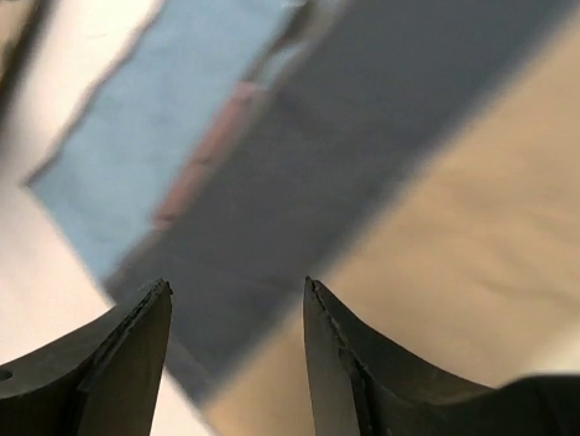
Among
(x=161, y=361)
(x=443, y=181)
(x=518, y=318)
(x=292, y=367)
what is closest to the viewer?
(x=161, y=361)

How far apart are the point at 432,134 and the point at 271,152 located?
3.75 inches

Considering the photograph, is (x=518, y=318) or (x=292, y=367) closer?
(x=518, y=318)

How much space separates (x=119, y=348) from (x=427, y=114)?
22.1 cm

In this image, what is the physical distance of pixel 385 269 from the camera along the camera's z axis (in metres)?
0.27

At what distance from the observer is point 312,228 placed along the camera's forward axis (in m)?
0.29

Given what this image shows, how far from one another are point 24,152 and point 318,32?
263 mm

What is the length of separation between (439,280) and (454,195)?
0.04 m

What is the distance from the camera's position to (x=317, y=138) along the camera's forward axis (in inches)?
11.49

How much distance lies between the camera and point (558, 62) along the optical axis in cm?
24.6

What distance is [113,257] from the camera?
1.119 feet

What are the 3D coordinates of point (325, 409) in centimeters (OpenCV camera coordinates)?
(0.8, 4.2, 10.4)

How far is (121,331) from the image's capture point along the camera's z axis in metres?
0.10

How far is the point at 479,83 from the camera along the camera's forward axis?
259 mm

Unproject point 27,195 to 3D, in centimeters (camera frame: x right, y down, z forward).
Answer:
(-21.6, -1.9, 38.4)

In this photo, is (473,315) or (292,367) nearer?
(473,315)

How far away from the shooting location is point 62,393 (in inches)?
2.58

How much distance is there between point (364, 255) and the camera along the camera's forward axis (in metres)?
0.27

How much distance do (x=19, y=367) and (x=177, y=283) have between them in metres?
0.24

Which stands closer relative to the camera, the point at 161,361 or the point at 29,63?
the point at 161,361

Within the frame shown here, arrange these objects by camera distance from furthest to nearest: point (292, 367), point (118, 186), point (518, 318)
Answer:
1. point (118, 186)
2. point (292, 367)
3. point (518, 318)

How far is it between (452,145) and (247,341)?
0.16 m

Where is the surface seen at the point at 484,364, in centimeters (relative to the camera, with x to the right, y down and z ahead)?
(9.6, 7.2, 24.2)
